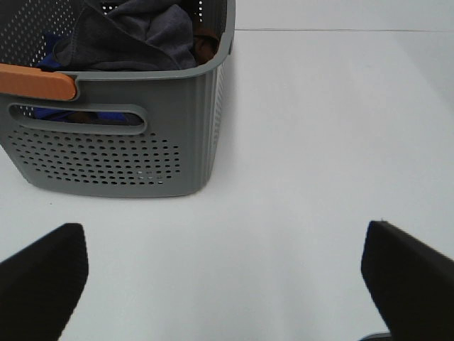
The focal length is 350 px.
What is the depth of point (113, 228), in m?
0.40
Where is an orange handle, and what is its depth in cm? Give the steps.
Location: (30, 82)
Opposite edges: (35, 97), (39, 68)
Span in pixels = sqrt((39 - 35)^2 + (97 - 68)^2) = 29 px
Physical span ≈ 2.3 cm
Distance = focal length * physical span / span in pixels = 350 * 2.3 / 29 = 27.8 cm
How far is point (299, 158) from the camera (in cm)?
48.4
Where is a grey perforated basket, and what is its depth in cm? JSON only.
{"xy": [163, 156], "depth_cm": 36.3}
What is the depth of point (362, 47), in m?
0.69
